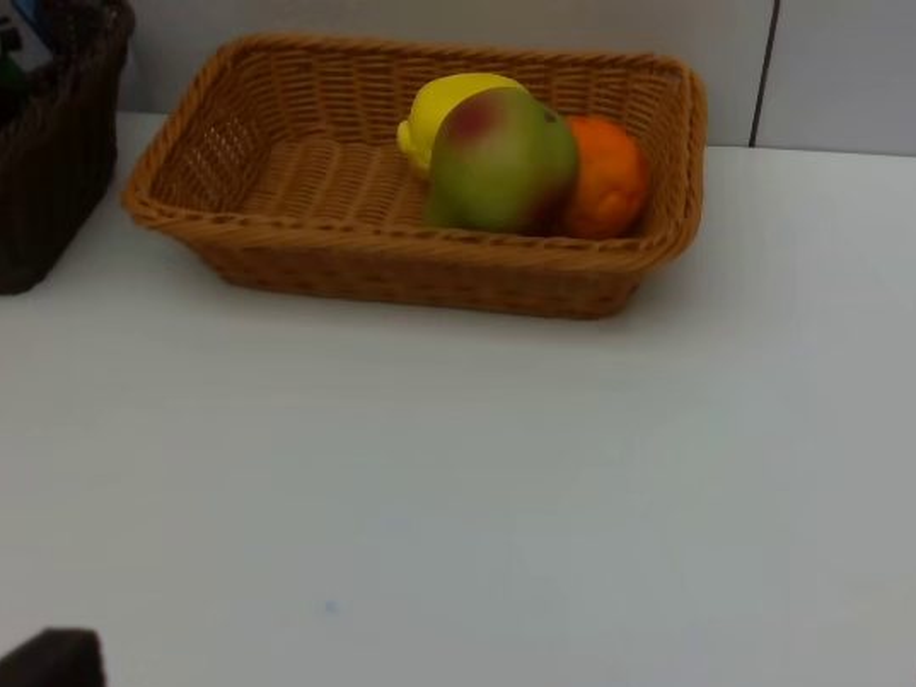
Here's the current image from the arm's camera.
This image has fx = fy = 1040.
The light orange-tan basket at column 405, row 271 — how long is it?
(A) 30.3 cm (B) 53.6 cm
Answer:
A
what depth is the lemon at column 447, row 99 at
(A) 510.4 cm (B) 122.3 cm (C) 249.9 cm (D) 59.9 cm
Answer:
D
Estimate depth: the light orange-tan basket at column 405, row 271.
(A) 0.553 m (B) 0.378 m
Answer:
A
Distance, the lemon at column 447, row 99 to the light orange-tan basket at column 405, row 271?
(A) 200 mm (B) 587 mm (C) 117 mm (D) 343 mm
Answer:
C
